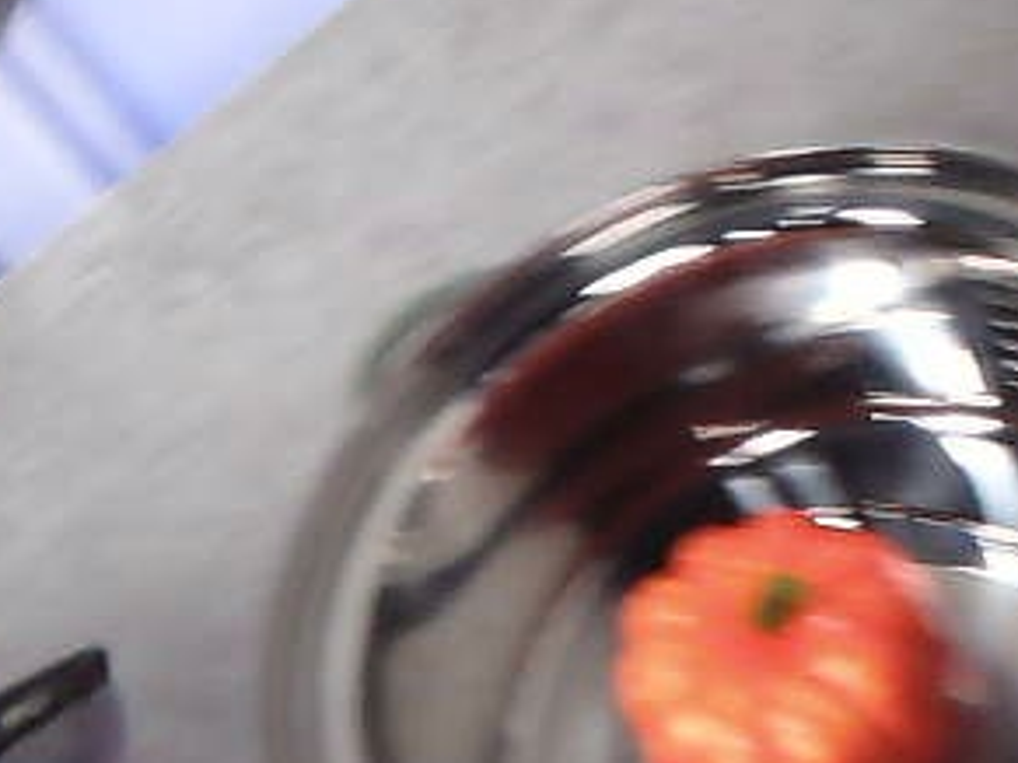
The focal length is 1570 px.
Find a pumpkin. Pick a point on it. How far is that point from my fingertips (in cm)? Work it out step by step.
Where the fingertips would meet: pixel (649, 692), depth ≈ 13.4 cm
Pumpkin: pixel (781, 680), depth ≈ 35.0 cm
Forward = object depth - fingertip depth = 35.0 - 13.4 = 21.6 cm
Right of the fingertips ≈ 2.9 cm
Down from the fingertips ≈ 3.9 cm
Straight-line distance = √(forward² + right² + down²) = √(21.6² + 2.9² + 3.9²) = 22.1 cm
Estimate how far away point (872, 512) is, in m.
0.44
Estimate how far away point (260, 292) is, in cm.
68.4
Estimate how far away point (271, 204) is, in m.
0.72
